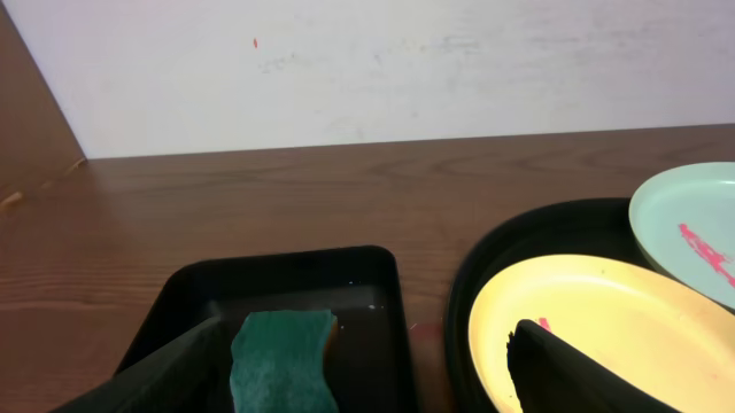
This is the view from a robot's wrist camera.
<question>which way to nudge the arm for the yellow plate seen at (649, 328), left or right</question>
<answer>right</answer>
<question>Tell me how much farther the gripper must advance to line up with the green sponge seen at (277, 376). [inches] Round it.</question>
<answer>4in</answer>
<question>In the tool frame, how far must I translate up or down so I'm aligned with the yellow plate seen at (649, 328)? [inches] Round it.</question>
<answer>down by 5in</answer>
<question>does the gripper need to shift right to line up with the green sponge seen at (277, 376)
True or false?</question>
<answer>false</answer>
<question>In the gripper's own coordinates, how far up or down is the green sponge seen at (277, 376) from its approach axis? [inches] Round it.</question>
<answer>down by 5in</answer>
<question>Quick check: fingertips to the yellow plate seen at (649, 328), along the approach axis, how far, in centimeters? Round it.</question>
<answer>13cm</answer>
